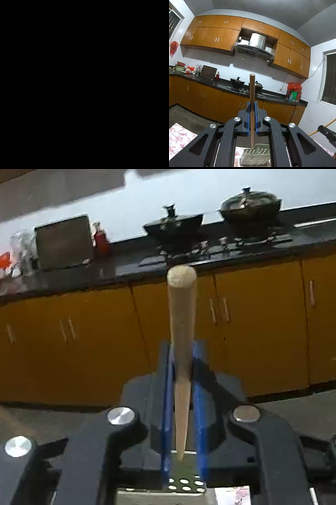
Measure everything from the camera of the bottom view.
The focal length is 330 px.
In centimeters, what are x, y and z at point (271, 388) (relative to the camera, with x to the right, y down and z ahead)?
(49.7, 26.2, 156.1)

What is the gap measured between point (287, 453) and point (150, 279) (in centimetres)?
141.0

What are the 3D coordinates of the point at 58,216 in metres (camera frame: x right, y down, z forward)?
(-0.740, -0.769, 2.012)

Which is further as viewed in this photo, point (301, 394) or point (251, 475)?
point (301, 394)

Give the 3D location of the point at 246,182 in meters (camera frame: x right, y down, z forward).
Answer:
(0.445, -0.865, 1.696)

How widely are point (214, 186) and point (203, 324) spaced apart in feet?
2.77

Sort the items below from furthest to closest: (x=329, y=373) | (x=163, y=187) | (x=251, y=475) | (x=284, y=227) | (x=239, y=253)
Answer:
(x=163, y=187)
(x=284, y=227)
(x=329, y=373)
(x=239, y=253)
(x=251, y=475)

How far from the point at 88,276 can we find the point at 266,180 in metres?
1.12

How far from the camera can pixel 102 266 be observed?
1764mm

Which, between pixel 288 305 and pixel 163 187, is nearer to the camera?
pixel 288 305

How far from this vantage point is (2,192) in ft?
6.67

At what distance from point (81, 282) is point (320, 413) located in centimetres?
128.1

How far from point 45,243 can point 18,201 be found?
16.00 inches

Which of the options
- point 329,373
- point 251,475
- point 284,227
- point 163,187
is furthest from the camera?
point 163,187

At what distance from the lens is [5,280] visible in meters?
2.06

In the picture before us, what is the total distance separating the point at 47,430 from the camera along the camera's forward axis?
1.78m

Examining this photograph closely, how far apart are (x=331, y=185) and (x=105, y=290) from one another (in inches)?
54.72

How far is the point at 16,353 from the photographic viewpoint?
1.80 meters

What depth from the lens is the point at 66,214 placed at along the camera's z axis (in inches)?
78.52

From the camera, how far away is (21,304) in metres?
1.65

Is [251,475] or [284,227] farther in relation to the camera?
[284,227]

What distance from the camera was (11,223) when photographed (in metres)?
2.10

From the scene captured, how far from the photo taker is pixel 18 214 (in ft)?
6.78
